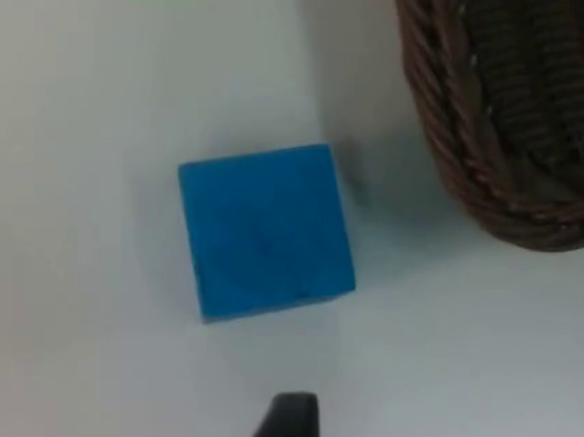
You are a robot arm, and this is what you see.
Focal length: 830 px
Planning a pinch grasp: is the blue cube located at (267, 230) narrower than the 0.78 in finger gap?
No.
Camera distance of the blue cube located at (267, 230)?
0.259 m.
